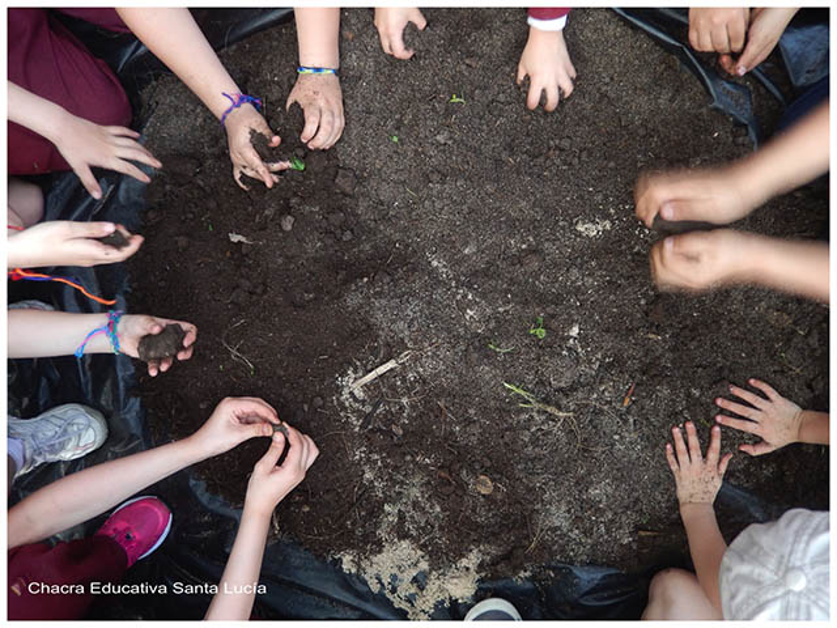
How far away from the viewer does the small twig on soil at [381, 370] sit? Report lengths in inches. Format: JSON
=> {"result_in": 39.8}
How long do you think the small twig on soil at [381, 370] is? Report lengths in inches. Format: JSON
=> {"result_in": 4.1}
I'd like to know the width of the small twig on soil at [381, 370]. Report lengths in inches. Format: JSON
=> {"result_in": 0.5}
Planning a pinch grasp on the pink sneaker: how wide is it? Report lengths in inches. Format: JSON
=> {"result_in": 3.3}
